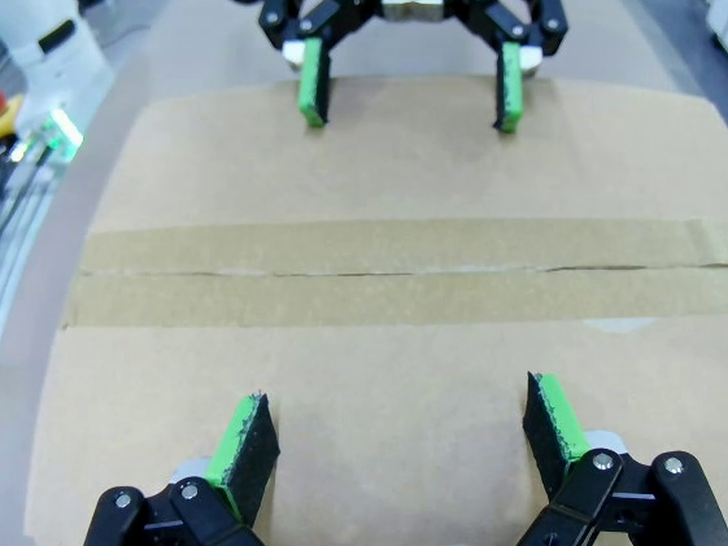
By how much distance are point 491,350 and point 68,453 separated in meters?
0.165

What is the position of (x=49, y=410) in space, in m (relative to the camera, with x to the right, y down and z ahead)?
(-0.128, 0.055, 0.157)

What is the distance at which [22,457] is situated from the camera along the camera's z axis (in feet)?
0.822

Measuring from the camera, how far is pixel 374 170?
8.07 inches

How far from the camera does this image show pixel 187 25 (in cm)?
49.3

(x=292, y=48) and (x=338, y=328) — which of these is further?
(x=292, y=48)

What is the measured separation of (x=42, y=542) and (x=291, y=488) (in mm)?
107

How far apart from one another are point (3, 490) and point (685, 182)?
0.462 m

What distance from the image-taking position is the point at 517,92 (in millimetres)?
193

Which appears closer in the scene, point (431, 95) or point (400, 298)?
point (400, 298)

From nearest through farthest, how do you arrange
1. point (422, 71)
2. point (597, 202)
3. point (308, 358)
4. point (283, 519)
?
point (283, 519), point (308, 358), point (597, 202), point (422, 71)

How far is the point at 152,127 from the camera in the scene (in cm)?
23.6

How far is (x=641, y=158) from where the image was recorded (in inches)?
7.88

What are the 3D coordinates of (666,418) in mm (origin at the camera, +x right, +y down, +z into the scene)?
(107, 51, 138)

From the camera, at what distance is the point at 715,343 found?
149 millimetres

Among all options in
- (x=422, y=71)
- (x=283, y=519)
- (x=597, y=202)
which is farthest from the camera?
(x=422, y=71)

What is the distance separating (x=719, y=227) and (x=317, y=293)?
18.6 centimetres

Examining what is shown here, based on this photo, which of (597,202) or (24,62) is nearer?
(597,202)

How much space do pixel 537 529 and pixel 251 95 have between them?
240 millimetres

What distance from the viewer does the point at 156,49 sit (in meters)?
0.470

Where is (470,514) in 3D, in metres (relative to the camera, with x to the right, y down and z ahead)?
(0.033, 0.074, 0.131)

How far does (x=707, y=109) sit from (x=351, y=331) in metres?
0.248

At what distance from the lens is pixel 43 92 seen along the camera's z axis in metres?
0.492
